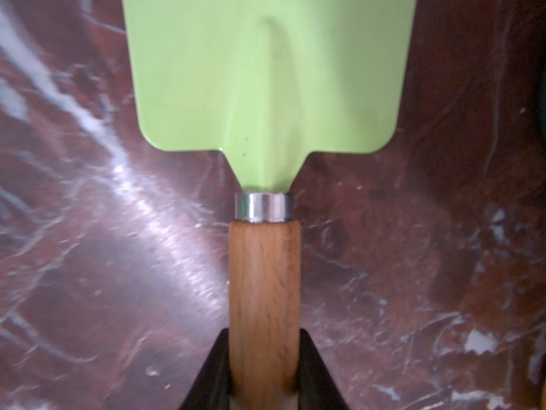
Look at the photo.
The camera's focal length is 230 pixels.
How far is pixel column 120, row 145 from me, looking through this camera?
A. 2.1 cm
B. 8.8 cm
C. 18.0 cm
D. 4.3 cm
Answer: B
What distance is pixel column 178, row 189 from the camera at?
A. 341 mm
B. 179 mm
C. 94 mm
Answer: C
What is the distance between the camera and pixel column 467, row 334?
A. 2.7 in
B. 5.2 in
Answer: B
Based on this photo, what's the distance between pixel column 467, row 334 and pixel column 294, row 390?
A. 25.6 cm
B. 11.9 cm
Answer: B
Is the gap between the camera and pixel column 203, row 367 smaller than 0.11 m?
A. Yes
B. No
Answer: A
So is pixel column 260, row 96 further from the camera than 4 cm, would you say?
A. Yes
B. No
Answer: A
